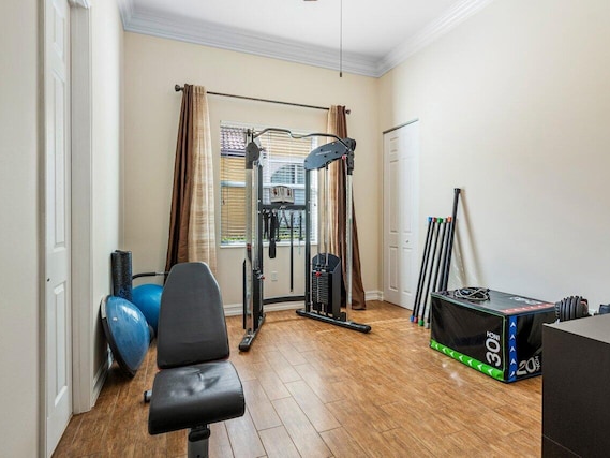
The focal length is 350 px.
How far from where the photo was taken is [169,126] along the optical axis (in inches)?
152

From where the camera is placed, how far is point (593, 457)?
98cm

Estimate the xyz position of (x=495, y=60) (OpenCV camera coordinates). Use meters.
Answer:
(1.72, -1.52, 3.14)

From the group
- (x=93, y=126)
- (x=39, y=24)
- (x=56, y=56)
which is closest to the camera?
(x=39, y=24)

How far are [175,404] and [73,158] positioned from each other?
1570 mm

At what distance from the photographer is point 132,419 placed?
1.99m

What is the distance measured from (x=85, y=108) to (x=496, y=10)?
11.3 feet

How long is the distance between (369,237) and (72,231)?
3.63 metres

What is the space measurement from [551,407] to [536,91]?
8.57 ft

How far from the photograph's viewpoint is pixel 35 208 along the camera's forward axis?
142cm

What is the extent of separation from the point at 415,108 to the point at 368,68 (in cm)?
107

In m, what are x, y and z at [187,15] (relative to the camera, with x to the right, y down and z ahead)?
(-1.26, -2.28, 3.71)

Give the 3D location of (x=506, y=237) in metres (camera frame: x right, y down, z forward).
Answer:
(1.78, 0.08, 3.07)

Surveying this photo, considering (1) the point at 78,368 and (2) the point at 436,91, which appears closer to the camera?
(1) the point at 78,368

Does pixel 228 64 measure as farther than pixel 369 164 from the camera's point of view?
No

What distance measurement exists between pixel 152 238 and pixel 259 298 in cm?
138

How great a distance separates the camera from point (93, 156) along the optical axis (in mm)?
2181

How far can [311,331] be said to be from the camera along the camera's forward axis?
3.53m

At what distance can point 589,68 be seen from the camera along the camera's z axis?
2.45 meters

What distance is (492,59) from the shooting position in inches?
125

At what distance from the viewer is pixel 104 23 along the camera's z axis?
2576 mm

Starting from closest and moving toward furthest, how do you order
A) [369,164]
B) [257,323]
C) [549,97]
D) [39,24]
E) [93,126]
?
[39,24]
[93,126]
[549,97]
[257,323]
[369,164]

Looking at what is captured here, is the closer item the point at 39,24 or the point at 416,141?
the point at 39,24
